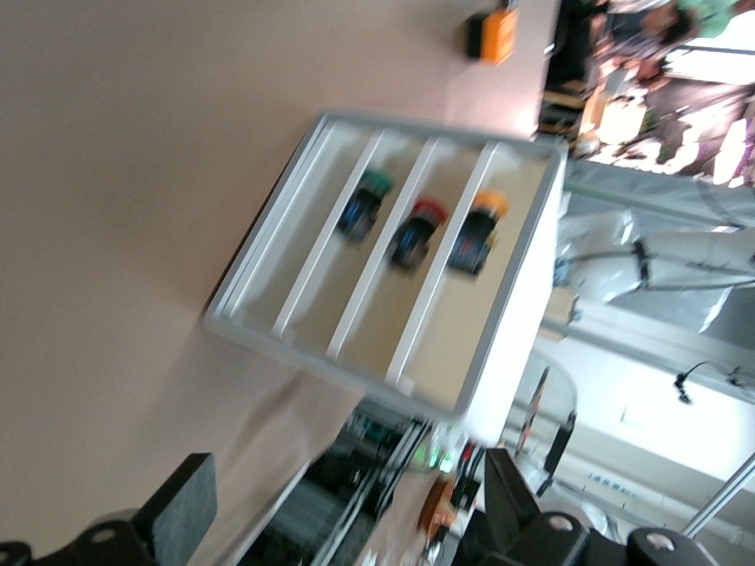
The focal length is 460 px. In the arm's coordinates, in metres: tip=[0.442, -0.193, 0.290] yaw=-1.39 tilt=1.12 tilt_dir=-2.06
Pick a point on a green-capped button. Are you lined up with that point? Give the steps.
Green-capped button: at (360, 201)
Spot straight below the gripper: left of the image
Gap right in the image: about 0.291 m
Gap up in the image: about -0.081 m
Image right, in the arm's axes = (cos(yaw), sin(yaw)) = (cos(-1.39), sin(-1.39)) = (0.180, -0.984)
Image up, in the arm's axes = (-sin(yaw), cos(yaw)) = (0.984, 0.180)
Move = gap right * image right + gap up * image up = 0.291 * (0.180, -0.984) + (-0.081) * (0.984, 0.180) = (-0.027, -0.301) m
New position = tip + move = (0.442, -0.193) + (-0.027, -0.301) = (0.415, -0.494) m
Length of the move = sqrt((-0.027)^2 + (-0.301)^2) = 0.302 m
Lined up (within 0.02 m)? 0.302 >= 0.02, so no
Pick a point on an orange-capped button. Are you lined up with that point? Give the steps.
Orange-capped button: at (478, 230)
Spot straight below the gripper: left of the image
Gap right in the image: about 0.289 m
Gap up in the image: about -0.075 m
Image right, in the arm's axes = (cos(yaw), sin(yaw)) = (cos(-1.39), sin(-1.39)) = (0.180, -0.984)
Image up, in the arm's axes = (-sin(yaw), cos(yaw)) = (0.984, 0.180)
Move = gap right * image right + gap up * image up = 0.289 * (0.180, -0.984) + (-0.075) * (0.984, 0.180) = (-0.022, -0.298) m
New position = tip + move = (0.442, -0.193) + (-0.022, -0.298) = (0.420, -0.491) m
Length of the move = sqrt((-0.022)^2 + (-0.298)^2) = 0.299 m
Lined up (within 0.02 m)? 0.299 >= 0.02, so no
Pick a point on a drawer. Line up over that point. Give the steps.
Drawer: at (454, 318)
Spot straight below the gripper: left of the image
Gap right in the image: about 0.222 m
Gap up in the image: about -0.129 m
Image right, in the arm's axes = (cos(yaw), sin(yaw)) = (cos(-1.39), sin(-1.39)) = (0.180, -0.984)
Image up, in the arm's axes = (-sin(yaw), cos(yaw)) = (0.984, 0.180)
Move = gap right * image right + gap up * image up = 0.222 * (0.180, -0.984) + (-0.129) * (0.984, 0.180) = (-0.087, -0.242) m
New position = tip + move = (0.442, -0.193) + (-0.087, -0.242) = (0.355, -0.435) m
Length of the move = sqrt((-0.087)^2 + (-0.242)^2) = 0.257 m
Lined up to begin with (within 0.02 m)? 0.257 >= 0.02, so no
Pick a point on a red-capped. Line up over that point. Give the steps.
Red-capped: at (415, 230)
Spot straight below the gripper: left of the image
Gap right in the image: about 0.291 m
Gap up in the image: about -0.096 m
Image right, in the arm's axes = (cos(yaw), sin(yaw)) = (cos(-1.39), sin(-1.39)) = (0.180, -0.984)
Image up, in the arm's axes = (-sin(yaw), cos(yaw)) = (0.984, 0.180)
Move = gap right * image right + gap up * image up = 0.291 * (0.180, -0.984) + (-0.096) * (0.984, 0.180) = (-0.042, -0.304) m
New position = tip + move = (0.442, -0.193) + (-0.042, -0.304) = (0.400, -0.497) m
Length of the move = sqrt((-0.042)^2 + (-0.304)^2) = 0.307 m
Lined up to begin with (within 0.02 m)? 0.307 >= 0.02, so no
